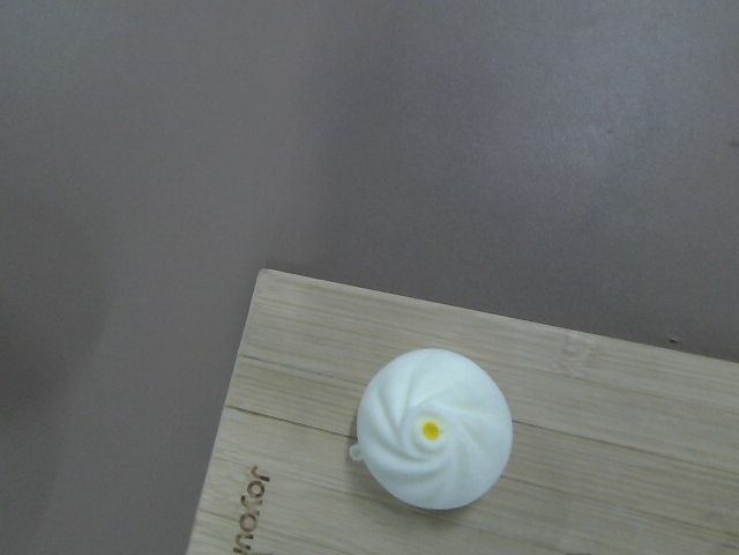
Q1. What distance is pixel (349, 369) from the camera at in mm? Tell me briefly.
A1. 231 mm, roughly.

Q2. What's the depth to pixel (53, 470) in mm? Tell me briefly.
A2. Close to 262 mm.

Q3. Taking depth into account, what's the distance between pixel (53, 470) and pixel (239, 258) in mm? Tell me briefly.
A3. About 138 mm, straight-line.

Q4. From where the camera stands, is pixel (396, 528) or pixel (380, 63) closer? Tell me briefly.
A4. Going with pixel (396, 528).

